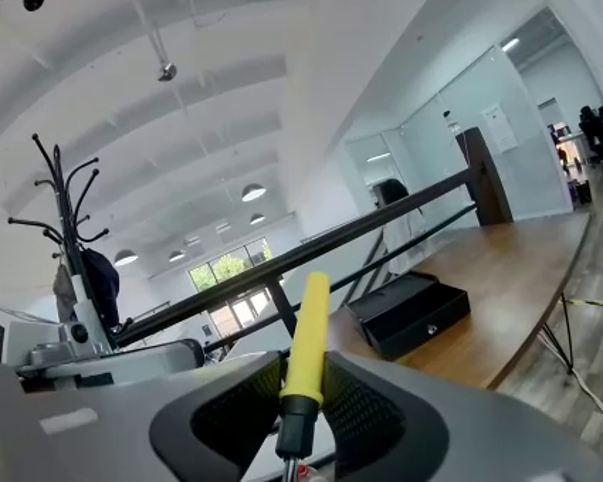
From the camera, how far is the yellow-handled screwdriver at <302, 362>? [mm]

Around 101 millimeters

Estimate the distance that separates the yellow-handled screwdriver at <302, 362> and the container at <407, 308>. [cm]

Around 49.8 centimeters

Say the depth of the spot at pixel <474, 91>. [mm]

Around 2131 millimeters

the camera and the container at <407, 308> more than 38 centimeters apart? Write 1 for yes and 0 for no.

1

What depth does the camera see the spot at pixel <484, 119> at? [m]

Around 2.218 meters

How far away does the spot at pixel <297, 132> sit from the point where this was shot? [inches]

Around 157.0 inches

